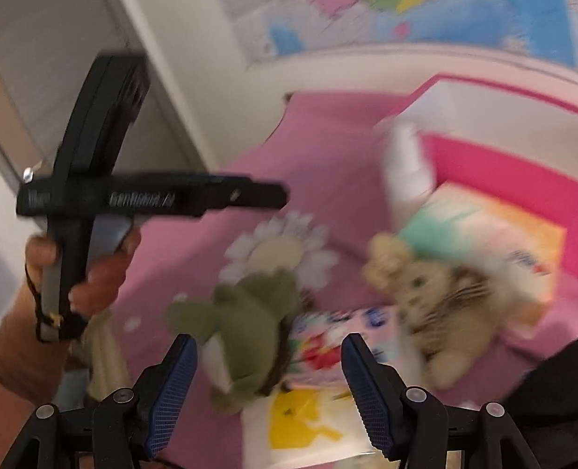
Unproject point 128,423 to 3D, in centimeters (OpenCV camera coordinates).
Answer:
(-4.4, 5.1, 5.7)

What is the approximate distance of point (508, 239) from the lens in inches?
6.40

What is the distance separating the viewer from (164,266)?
36.3cm

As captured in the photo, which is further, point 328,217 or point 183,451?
point 328,217

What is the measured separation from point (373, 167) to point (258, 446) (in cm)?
35.3

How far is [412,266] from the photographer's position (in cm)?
19.1

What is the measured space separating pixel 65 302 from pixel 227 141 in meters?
1.152

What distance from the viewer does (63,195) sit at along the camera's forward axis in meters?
0.119

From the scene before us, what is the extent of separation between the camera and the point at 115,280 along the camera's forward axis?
16.9 cm

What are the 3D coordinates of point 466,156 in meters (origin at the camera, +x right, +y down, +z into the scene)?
(0.147, -0.068, 0.200)

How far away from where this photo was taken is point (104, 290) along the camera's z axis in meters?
0.165

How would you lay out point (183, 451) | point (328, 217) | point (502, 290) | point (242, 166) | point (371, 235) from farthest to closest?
point (242, 166) → point (328, 217) → point (371, 235) → point (183, 451) → point (502, 290)

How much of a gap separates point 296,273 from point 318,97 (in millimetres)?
440

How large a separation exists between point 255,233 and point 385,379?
28.4 cm

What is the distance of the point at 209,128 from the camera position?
1268mm

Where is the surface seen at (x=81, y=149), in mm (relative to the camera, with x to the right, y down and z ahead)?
(-111, -50, 123)

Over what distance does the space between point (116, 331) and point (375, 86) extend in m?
0.566

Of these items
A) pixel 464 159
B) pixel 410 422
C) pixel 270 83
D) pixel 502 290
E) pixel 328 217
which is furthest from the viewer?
pixel 270 83

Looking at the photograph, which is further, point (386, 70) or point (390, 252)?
point (386, 70)

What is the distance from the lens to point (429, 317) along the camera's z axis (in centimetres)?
16.8

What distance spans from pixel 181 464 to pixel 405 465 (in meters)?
0.201

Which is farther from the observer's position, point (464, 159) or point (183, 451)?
point (464, 159)

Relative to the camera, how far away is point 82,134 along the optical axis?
121 mm
